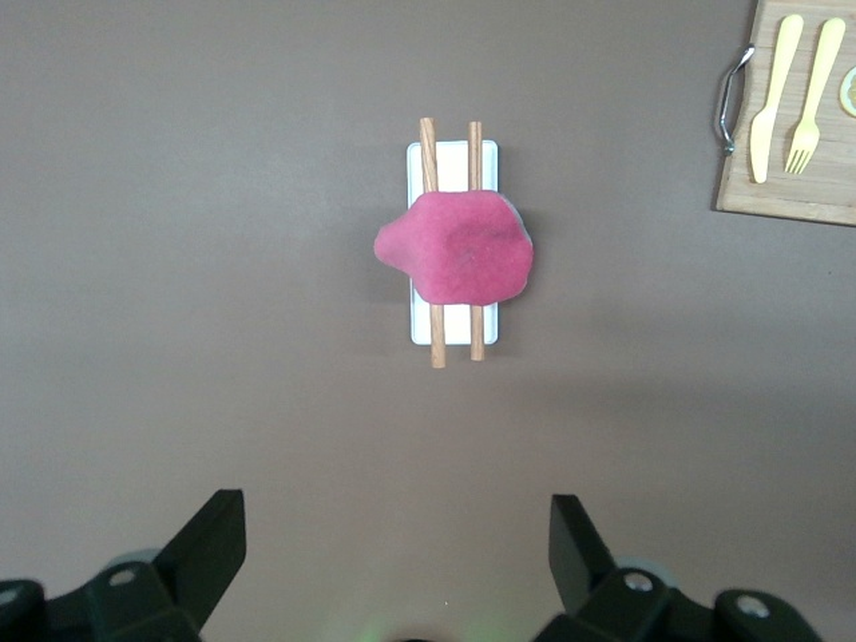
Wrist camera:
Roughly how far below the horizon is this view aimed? 81°
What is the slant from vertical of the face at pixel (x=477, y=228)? 48°
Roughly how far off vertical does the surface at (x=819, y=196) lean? 85°
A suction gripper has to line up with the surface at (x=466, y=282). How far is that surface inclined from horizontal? 41°
